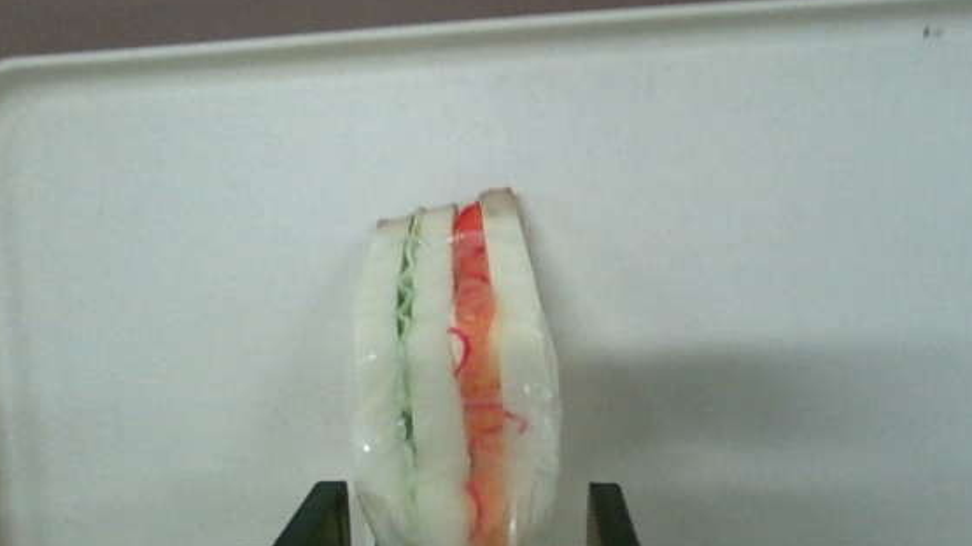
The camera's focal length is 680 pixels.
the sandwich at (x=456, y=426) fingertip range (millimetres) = 21
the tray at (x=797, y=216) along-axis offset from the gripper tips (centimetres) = 6.9
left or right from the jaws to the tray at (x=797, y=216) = right
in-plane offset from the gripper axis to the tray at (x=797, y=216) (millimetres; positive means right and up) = 103, 67
